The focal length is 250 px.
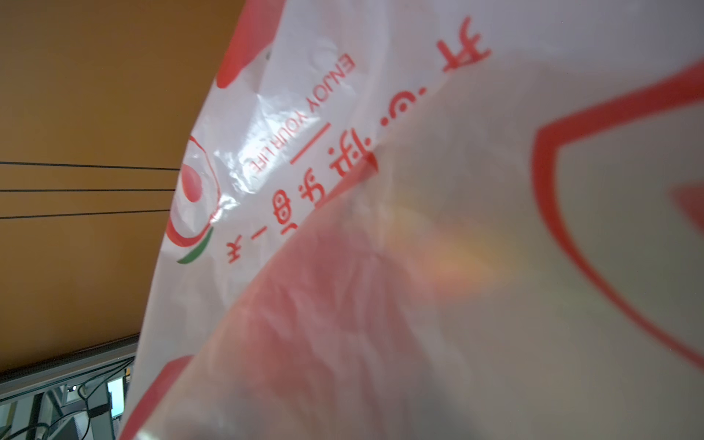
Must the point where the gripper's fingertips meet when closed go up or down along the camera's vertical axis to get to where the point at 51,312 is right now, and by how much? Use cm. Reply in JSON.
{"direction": "down", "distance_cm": 10.0}

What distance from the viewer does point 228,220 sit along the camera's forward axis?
122 millimetres

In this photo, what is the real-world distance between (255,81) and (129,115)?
1.038 feet

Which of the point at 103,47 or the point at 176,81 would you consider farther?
the point at 176,81

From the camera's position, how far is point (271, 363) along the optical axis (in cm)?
6.3

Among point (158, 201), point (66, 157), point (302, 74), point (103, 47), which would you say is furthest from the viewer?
point (158, 201)

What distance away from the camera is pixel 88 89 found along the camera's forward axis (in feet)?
0.925

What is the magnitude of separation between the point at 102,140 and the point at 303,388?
415mm

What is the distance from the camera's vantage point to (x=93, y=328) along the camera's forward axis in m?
0.467

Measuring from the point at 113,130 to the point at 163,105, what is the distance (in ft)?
0.220

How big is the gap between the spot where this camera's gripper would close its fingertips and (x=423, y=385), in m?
0.048

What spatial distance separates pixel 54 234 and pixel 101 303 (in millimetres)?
165

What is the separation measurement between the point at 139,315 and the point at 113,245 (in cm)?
19.2

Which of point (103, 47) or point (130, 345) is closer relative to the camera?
point (103, 47)

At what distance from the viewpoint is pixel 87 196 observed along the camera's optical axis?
1.115 feet

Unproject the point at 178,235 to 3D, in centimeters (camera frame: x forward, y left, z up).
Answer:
(14.4, 9.7, -1.1)

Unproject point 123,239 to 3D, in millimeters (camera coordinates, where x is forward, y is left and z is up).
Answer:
(399, 358, -37)

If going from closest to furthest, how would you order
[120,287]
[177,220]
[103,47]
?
[177,220], [103,47], [120,287]

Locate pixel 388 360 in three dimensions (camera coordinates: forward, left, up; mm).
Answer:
(56, -10, -31)

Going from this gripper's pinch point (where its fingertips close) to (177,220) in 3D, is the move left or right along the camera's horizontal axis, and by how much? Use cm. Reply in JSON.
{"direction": "left", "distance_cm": 10.1}

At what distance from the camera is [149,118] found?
1.072 feet

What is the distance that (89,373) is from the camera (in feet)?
1.539

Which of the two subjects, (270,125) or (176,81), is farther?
(176,81)

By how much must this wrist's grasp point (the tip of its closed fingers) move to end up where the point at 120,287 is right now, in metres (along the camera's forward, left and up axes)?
(0.352, 0.407, -0.072)

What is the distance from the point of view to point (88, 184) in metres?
0.334

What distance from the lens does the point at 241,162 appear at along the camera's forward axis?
12.0cm
